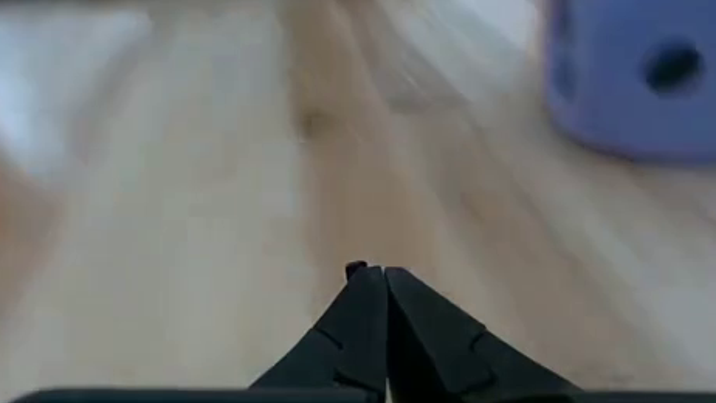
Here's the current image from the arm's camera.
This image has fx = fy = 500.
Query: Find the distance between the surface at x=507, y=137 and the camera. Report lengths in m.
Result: The surface at x=507, y=137 sits about 0.216 metres away.
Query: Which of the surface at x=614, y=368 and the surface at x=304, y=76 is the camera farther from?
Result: The surface at x=304, y=76 is further.
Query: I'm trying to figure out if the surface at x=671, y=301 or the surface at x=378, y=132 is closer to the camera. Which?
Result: the surface at x=671, y=301
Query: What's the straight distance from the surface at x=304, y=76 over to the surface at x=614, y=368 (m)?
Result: About 0.204 metres, straight-line.
